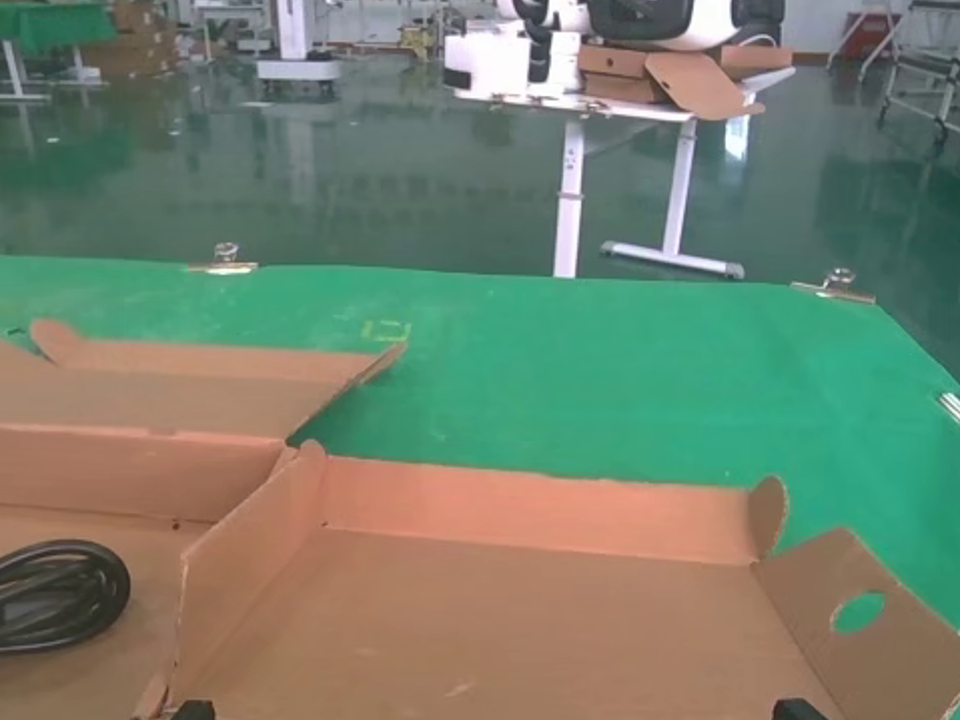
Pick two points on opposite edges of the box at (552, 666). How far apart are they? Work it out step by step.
True size ~ 25.6 cm
Edge pixels: (180, 638), (959, 698)
Size in the image = sqrt((959 - 180)**2 + (698 - 638)**2) = 781 px
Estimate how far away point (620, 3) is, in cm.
161.8
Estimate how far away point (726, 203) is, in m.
3.223
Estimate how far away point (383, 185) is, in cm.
351.4
